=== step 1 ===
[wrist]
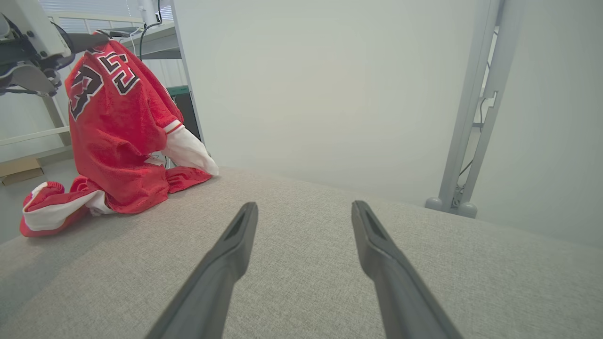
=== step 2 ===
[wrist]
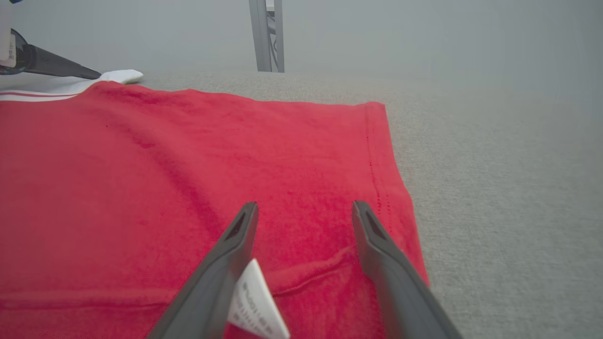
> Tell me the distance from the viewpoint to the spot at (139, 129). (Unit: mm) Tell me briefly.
175 millimetres, roughly.
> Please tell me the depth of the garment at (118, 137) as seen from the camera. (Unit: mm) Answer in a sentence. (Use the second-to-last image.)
That's 318 millimetres.
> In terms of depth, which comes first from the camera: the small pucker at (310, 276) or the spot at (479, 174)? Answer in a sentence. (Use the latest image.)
The small pucker at (310, 276) is closest.
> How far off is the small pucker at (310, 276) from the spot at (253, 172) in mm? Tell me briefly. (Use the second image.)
Roughly 77 millimetres.
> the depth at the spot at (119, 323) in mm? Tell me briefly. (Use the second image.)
About 94 millimetres from the camera.
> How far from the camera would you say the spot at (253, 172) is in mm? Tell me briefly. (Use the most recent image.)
Depth: 153 millimetres.
